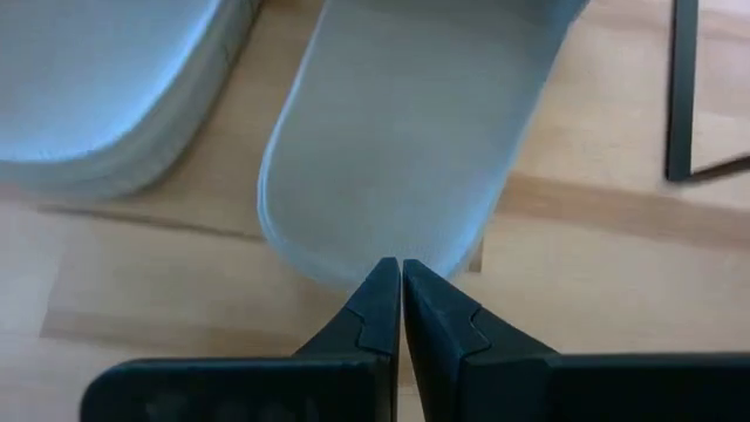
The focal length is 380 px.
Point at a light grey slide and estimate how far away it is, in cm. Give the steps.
Location: (391, 150)
Edges: (299, 72), (510, 166)
Apparent size = √((510 − 299)² + (166 − 72)²) = 231 px
Real size ≈ 8.4 cm
Depth = focal length × real size / apparent size = 380 × 8.4 / 231 = 13.8 cm
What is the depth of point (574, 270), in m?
0.155
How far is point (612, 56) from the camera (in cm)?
17.6
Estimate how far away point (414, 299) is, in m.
0.087
